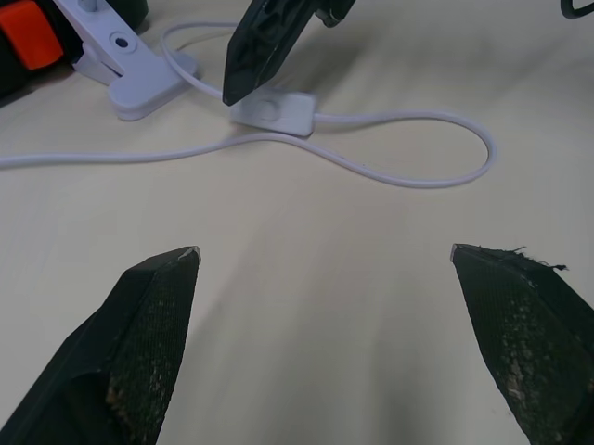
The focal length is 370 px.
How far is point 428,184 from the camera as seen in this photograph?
0.670 ft

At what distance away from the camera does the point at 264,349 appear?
0.151 metres

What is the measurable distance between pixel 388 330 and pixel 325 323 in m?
0.026

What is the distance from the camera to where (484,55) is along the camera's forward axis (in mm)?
292

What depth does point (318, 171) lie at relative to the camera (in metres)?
0.217

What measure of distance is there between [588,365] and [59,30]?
334 millimetres

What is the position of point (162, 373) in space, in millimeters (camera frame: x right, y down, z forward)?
(-28, 31, 75)

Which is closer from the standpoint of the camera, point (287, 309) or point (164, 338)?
point (164, 338)

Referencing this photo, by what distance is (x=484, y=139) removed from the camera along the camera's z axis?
229 millimetres

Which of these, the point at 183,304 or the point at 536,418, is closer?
the point at 536,418

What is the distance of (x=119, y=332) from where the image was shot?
61 millimetres

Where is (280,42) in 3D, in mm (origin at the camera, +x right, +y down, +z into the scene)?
(-9, -100, 200)

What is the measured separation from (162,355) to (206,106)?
0.218 metres

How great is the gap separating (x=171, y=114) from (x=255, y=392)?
0.196 metres

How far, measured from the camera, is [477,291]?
89 mm

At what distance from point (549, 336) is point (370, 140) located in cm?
18.1

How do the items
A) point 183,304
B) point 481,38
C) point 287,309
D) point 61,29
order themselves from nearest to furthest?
point 183,304, point 287,309, point 61,29, point 481,38

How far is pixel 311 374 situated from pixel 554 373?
0.313 ft

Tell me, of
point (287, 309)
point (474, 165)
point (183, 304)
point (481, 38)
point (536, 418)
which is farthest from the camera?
point (481, 38)

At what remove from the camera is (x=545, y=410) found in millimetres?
66

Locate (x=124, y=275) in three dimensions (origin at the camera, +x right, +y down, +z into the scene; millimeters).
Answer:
(-36, 11, 75)

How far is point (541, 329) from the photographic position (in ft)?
0.220

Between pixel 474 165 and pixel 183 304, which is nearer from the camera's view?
pixel 183 304
